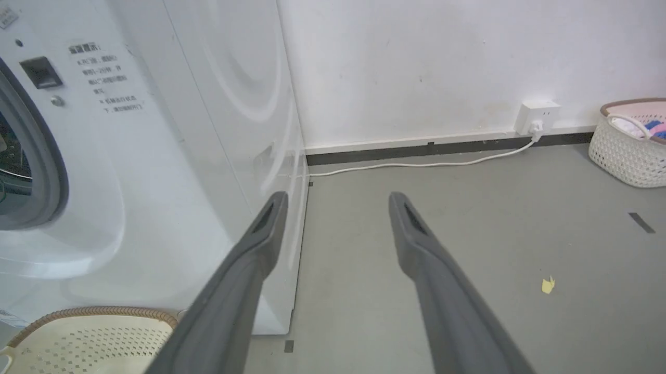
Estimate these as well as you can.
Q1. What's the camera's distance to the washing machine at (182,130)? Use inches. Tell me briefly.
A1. Measured from the camera, the washing machine at (182,130) is 7.7 inches away.

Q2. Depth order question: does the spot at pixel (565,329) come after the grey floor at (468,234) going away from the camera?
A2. No

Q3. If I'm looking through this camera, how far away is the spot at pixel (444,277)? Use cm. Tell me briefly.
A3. The spot at pixel (444,277) lies at roughly 7.1 centimeters from the camera.

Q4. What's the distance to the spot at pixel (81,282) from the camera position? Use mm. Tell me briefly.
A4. In this image, the depth of the spot at pixel (81,282) is roughly 341 millimeters.

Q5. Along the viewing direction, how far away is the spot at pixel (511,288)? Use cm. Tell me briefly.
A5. In this image, the depth of the spot at pixel (511,288) is roughly 49.2 centimeters.

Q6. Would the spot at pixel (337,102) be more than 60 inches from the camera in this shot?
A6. No

